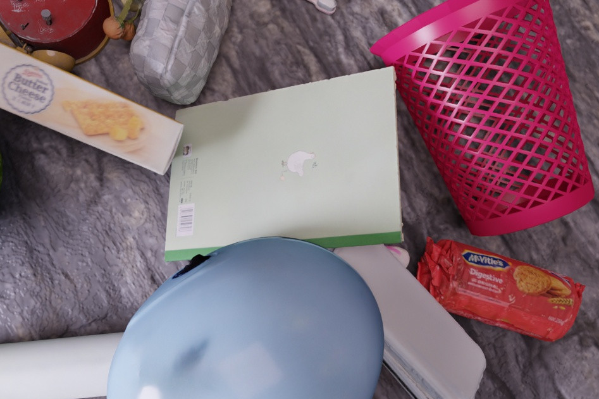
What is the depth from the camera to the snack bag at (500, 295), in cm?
63.3
